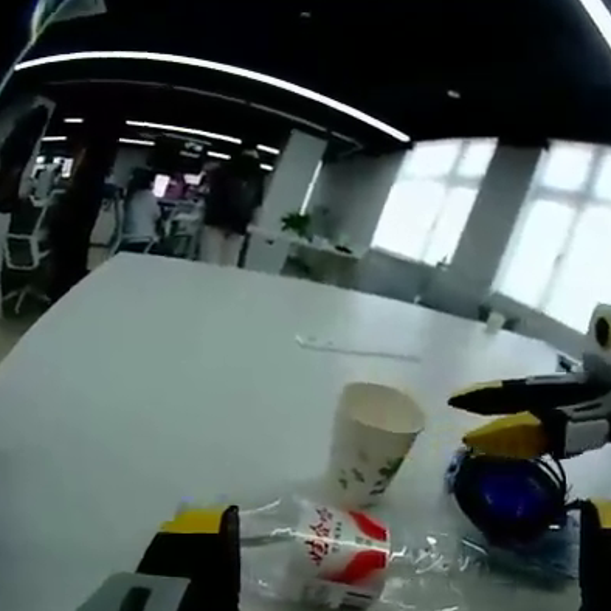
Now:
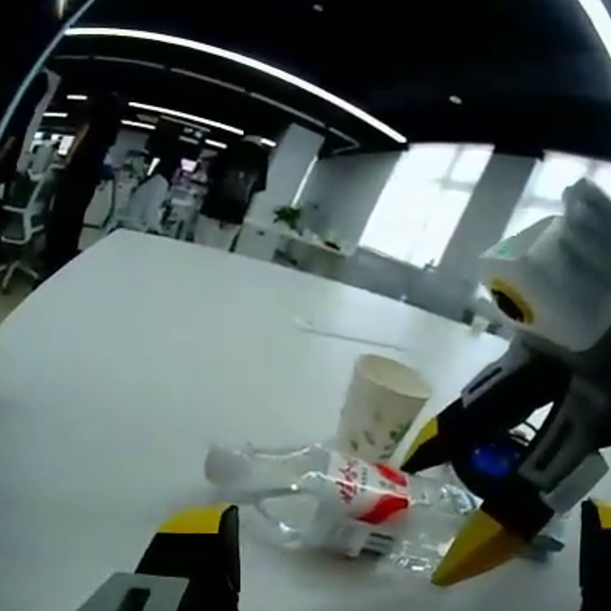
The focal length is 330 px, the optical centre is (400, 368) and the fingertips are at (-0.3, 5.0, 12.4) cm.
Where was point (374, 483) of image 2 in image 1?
[349, 537]
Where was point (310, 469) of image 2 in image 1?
[280, 525]
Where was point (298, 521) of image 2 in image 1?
[271, 575]
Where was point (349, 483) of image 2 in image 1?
[321, 540]
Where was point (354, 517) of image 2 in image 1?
[326, 578]
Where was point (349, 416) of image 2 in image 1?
[337, 453]
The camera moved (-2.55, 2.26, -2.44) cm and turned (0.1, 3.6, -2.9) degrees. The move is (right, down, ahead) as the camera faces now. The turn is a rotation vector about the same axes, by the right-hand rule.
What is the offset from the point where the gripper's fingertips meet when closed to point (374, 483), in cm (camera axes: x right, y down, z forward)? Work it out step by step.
Same point in image 1: (349, 537)
Lens distortion: too large to triangulate
Estimated depth ≈ 17.0 cm
Right of the camera ≈ -1.4 cm
Down from the camera ≈ 6.2 cm
From the fingertips = (right, down, depth) - fingertips = (-1.4, 6.2, 17.0) - (-0.3, 5.0, 12.4) = (-1.1, 1.2, 4.6) cm
Would closing now pinch that exact spot? no
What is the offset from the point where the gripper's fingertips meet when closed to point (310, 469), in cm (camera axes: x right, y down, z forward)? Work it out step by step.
Same point in image 1: (280, 525)
Lens distortion: too large to triangulate
Estimated depth ≈ 16.3 cm
Right of the camera ≈ -4.7 cm
Down from the camera ≈ 5.3 cm
From the fingertips = (right, down, depth) - fingertips = (-4.7, 5.3, 16.3) - (-0.3, 5.0, 12.4) = (-4.4, 0.3, 3.9) cm
Would closing now pinch that exact spot? no
